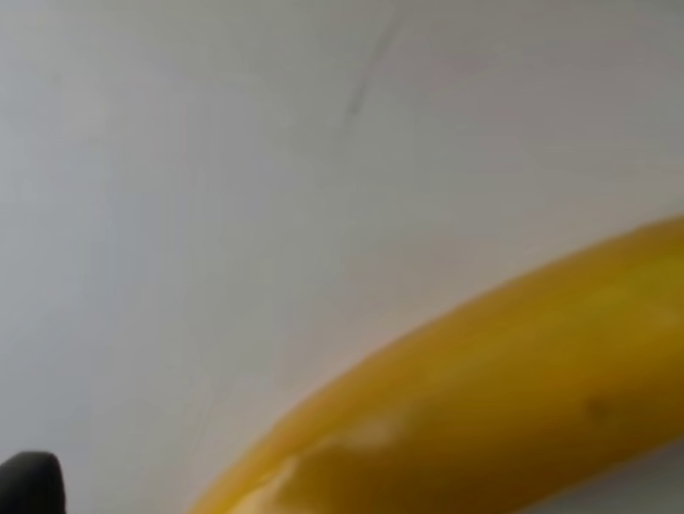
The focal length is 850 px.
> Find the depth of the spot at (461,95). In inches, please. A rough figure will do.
6
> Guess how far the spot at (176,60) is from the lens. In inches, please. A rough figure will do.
6
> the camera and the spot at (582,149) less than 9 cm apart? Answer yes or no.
no
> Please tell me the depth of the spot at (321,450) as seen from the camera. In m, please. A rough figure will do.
0.14
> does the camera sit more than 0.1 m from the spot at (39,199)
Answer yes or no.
yes
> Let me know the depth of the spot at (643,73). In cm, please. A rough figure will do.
15
